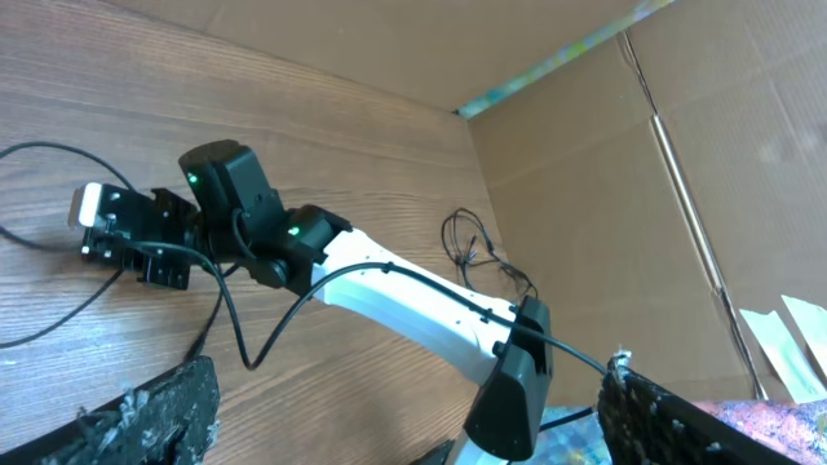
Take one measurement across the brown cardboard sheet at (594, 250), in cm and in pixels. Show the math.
Real size ≈ 37.2 cm
Edges: (530, 274), (684, 217)
Size in pixels = √((684 - 530)² + (274 - 217)²) = 164 px
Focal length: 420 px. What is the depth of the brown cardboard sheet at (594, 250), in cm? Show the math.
Depth = focal length × real size / size in pixels = 420 × 37.2 / 164 = 95.3 cm
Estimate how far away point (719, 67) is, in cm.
83.1
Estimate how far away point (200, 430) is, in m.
0.088
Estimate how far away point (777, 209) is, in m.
0.779
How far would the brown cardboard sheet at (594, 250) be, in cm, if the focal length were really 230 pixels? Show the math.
Depth = focal length × real size / size in pixels = 230 × 37.2 / 164 = 52.2 cm
